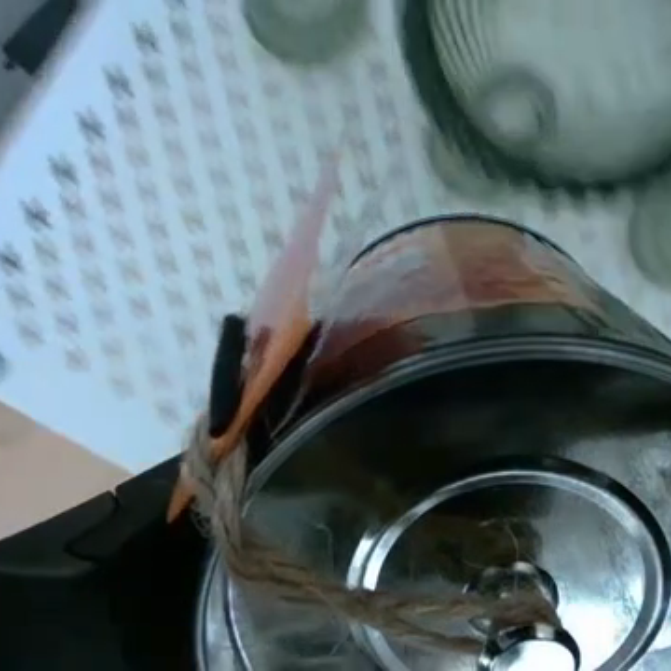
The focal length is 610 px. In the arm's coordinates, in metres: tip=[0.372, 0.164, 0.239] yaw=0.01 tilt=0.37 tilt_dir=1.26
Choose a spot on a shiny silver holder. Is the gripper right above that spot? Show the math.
Shiny silver holder: pixel (532, 504)
Where the gripper would land: (480, 447)
Offset right in the image ≈ 0.000 m
Offset up in the image ≈ -0.001 m
Image right, in the arm's axes = (cos(yaw), sin(yaw)) = (cos(0.01), sin(0.01)) = (1.000, 0.010)
Image up, in the arm's axes = (-sin(yaw), cos(yaw)) = (-0.010, 1.000)
Move = offset right × image right + offset up × image up = 0.000 × (1.000, 0.010) + (-0.001) × (-0.010, 1.000) = (0.000, -0.001) m
Goal = tip + move = (0.372, 0.164) + (0.000, -0.001) = (0.372, 0.163) m
Distance to move = √(0.000² + (-0.001)²) = 0.001 m
Lined up (within 0.02 m)? 0.001 < 0.02, so yes
